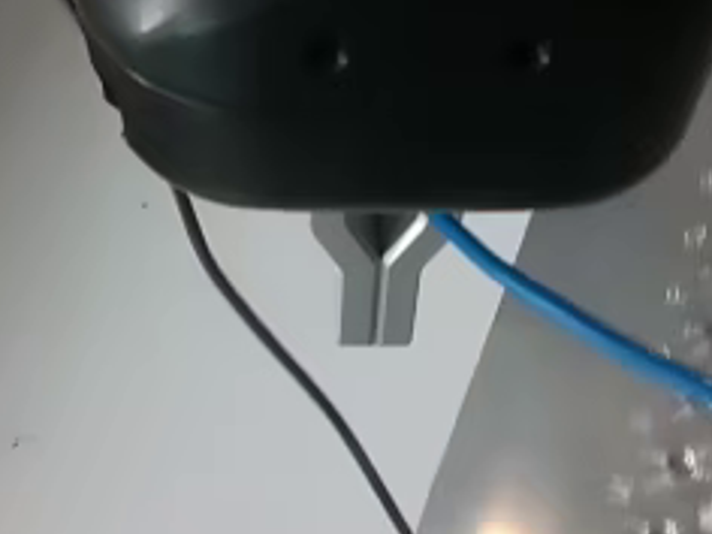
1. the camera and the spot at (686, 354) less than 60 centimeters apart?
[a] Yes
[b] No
[a]
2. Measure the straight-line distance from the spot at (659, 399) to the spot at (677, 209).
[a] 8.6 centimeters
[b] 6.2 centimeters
[b]
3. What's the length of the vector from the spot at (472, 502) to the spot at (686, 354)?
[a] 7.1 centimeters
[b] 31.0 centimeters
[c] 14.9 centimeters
[a]
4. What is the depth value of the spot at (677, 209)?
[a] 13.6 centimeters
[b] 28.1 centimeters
[b]
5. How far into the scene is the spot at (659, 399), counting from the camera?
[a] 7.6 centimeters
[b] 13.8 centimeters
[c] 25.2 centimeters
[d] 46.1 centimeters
[c]
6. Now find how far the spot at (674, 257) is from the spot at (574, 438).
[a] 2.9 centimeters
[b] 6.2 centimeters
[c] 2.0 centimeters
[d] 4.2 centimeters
[b]
